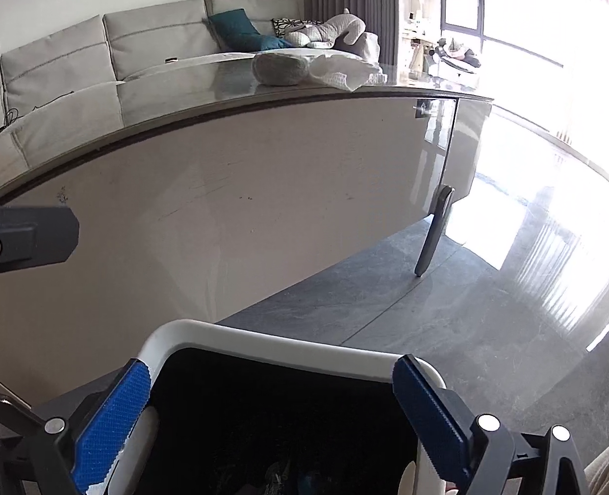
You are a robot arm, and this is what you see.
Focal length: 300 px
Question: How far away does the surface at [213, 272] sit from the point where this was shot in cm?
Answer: 29.1 centimeters

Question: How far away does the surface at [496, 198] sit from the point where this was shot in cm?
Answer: 106.4 centimeters

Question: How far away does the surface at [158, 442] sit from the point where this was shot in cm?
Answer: 17.5 centimeters

